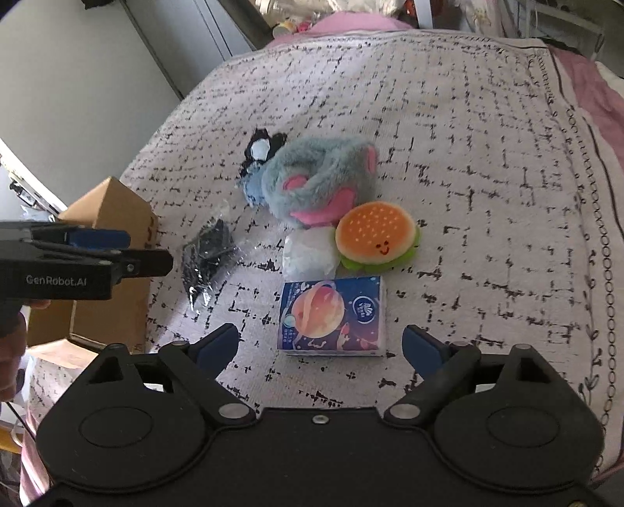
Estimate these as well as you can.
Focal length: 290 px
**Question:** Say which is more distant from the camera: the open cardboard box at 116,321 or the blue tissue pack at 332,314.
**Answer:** The open cardboard box, I'd say.

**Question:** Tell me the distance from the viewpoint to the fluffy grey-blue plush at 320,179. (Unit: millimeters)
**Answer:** About 204 mm from the camera.

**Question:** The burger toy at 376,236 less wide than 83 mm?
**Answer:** yes

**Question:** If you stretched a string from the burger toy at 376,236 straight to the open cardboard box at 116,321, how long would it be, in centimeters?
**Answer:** Straight line: 25.7 cm.

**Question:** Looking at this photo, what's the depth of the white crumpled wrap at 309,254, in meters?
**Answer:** I'd say 0.217 m.

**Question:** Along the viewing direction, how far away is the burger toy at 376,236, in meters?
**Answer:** 0.202 m or so.

